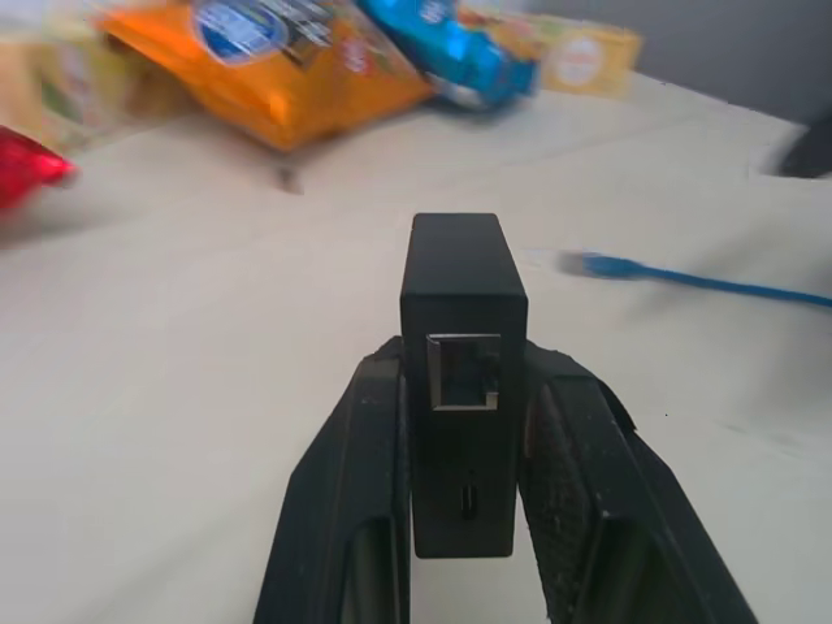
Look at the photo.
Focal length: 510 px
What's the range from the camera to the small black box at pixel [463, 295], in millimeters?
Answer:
76 millimeters
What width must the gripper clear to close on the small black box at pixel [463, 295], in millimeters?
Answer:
18 millimeters
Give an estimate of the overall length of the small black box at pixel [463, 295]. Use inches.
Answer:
2.7 inches
